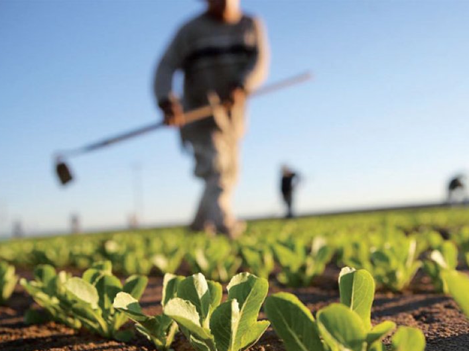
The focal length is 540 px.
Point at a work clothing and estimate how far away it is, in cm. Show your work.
Position in the image: (215, 75)
Opposite edges: (213, 226), (215, 19)
Span in the image = √((215 − 213)² + (226 − 19)²) = 207 px
Real span ≈ 160.3 cm
Distance from the camera = focal length × real span / span in the image = 540 × 160.3 / 207 = 418.2 cm
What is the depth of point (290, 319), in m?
1.368
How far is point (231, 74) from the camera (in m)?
4.254
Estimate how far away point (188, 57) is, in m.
4.230
